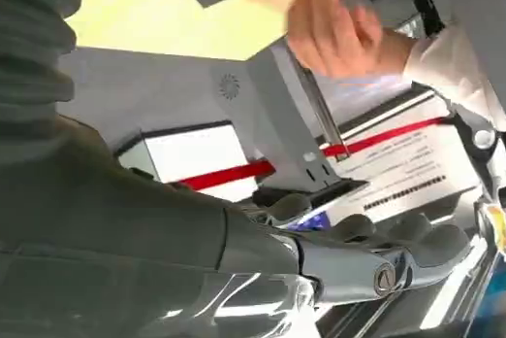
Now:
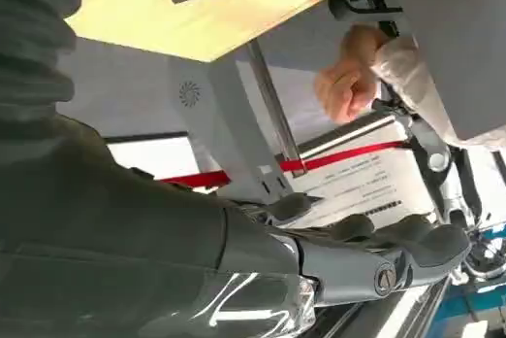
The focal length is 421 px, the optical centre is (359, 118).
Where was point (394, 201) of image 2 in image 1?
[438, 176]
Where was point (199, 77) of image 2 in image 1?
[238, 71]
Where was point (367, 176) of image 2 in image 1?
[410, 152]
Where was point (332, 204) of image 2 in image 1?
[377, 181]
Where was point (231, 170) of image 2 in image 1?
[275, 159]
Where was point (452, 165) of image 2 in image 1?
[498, 142]
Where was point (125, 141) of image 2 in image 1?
[174, 133]
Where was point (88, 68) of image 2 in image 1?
[133, 66]
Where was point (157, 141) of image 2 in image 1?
[204, 131]
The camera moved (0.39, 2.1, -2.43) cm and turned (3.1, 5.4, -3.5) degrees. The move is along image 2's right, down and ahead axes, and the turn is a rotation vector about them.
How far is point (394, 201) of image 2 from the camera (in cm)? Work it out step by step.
Match in image 1: (438, 176)
Lens distortion: small
Corrected for the turn = (438, 176) rotated by (-3.1, -5.4, 3.5) degrees = (394, 202)
Shift in y = 202 - 201 = 1 px, too small to triangulate
Estimated depth ≈ 574.9 cm
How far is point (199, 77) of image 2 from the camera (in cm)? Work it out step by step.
Match in image 1: (238, 71)
Lens distortion: small
Corrected for the turn = (238, 71) rotated by (-3.1, -5.4, 3.5) degrees = (197, 84)
Shift in y = 84 - 77 = 7 px, too small to triangulate
Estimated depth ≈ 145.9 cm
